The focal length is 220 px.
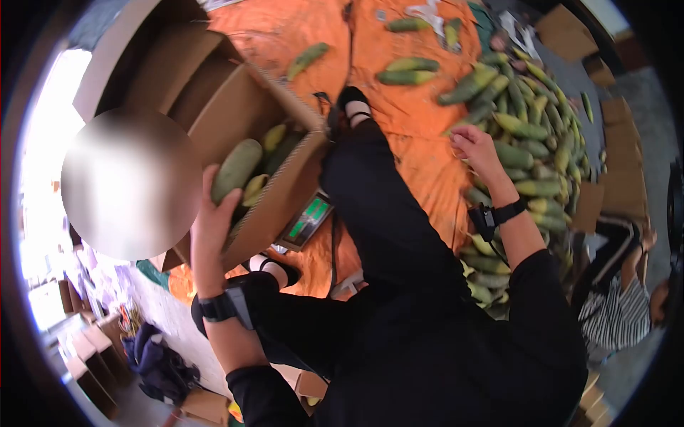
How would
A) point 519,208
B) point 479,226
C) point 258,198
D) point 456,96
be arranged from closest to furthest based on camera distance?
point 258,198, point 479,226, point 519,208, point 456,96

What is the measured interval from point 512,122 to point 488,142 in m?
0.439

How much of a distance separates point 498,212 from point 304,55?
0.789 meters

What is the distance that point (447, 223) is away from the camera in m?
0.725

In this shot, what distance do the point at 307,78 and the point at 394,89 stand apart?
0.308m

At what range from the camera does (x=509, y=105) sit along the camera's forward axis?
24.74 inches

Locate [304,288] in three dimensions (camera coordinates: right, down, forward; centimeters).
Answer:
(-16.8, 26.1, 71.6)

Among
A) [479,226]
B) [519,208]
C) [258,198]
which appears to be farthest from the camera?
[519,208]

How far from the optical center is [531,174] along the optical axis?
0.564 metres

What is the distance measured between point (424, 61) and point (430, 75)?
0.058m

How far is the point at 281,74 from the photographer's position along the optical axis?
0.654 m

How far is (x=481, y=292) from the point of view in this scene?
62.5cm

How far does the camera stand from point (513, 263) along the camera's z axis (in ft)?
0.980

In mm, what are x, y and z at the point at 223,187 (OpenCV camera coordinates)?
(-199, -40, 295)

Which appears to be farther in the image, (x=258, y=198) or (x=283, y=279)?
(x=283, y=279)

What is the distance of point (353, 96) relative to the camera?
0.668 metres

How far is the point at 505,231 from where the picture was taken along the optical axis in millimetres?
311

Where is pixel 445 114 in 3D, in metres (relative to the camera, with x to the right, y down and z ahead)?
(0.344, -0.366, 0.703)

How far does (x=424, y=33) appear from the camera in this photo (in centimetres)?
66.0

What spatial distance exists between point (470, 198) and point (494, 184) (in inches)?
16.88

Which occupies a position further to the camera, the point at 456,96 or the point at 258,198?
the point at 456,96

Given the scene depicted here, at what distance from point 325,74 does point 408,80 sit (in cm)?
29.7
